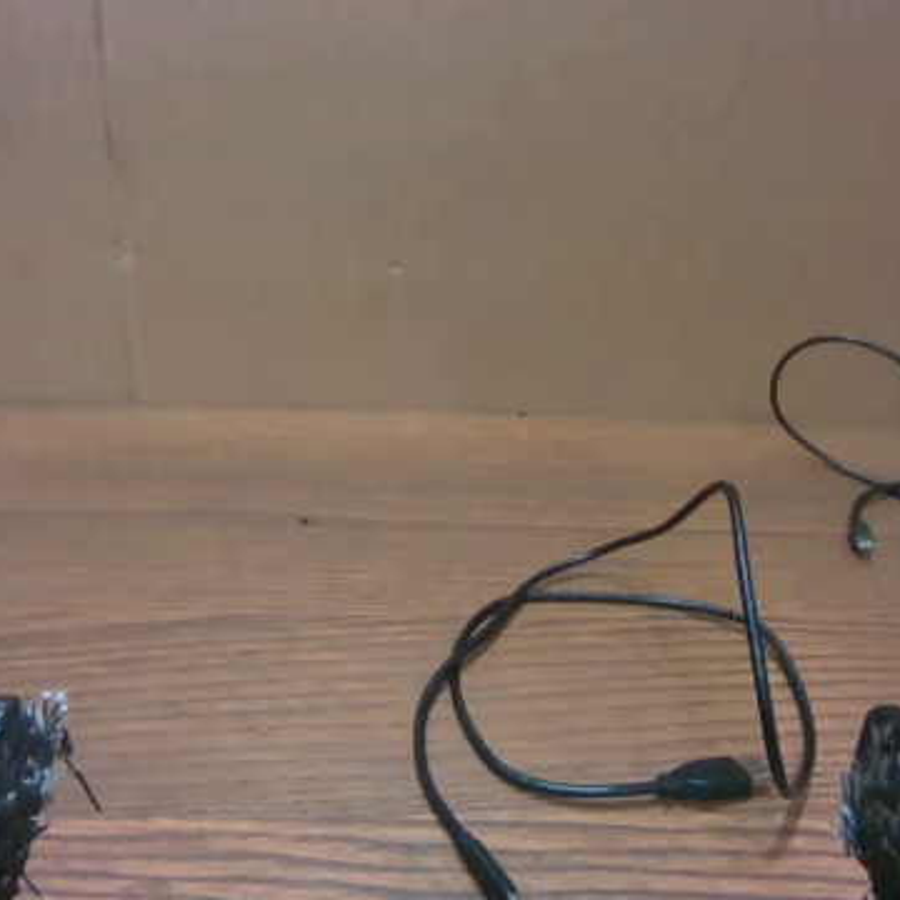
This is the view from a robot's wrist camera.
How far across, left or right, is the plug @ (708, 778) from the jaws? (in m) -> right by 0.094
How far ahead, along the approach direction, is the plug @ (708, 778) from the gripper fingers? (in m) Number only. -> 0.158
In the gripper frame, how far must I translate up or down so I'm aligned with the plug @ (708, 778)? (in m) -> down by 0.174
